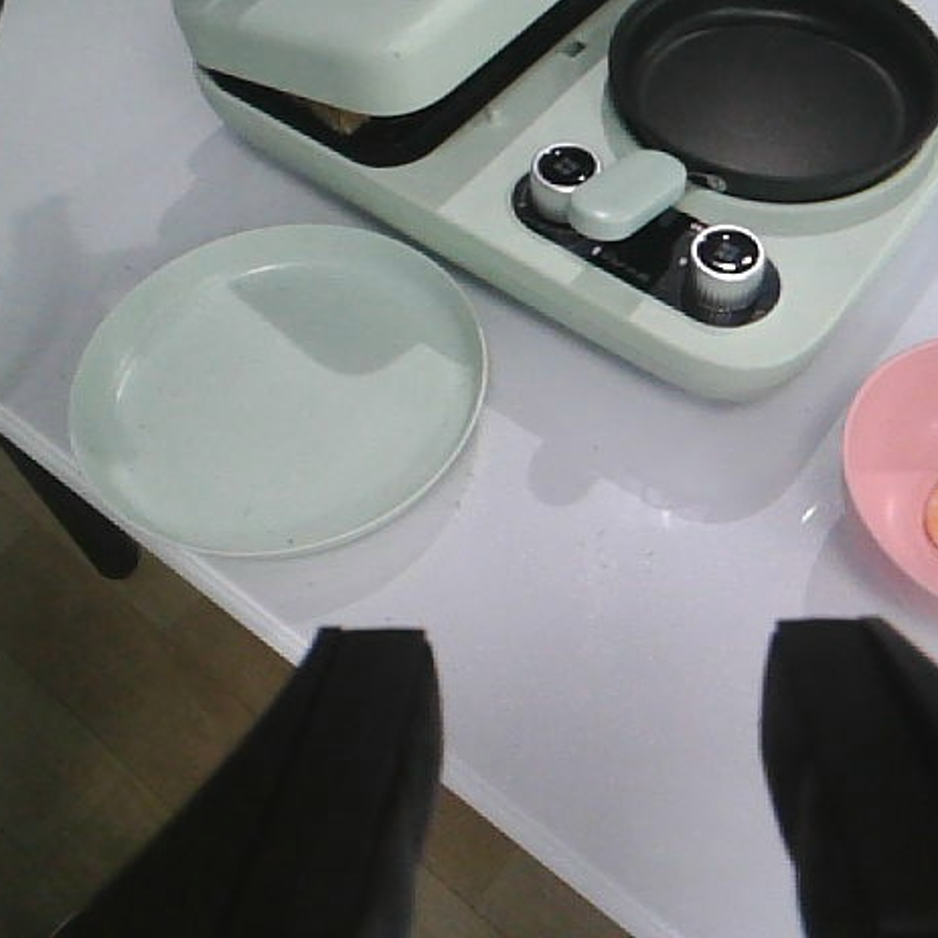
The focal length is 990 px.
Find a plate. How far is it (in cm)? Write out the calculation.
Location: (278, 392)
Opposite edges: (71, 391), (483, 391)
Span in pixels = 483 - 71 = 412 px
Physical span ≈ 18.3 cm
Distance = focal length * physical span / span in pixels = 990 * 18.3 / 412 = 44.0 cm
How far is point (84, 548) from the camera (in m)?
1.227
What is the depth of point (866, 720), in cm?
9.7
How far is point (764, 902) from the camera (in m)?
0.360
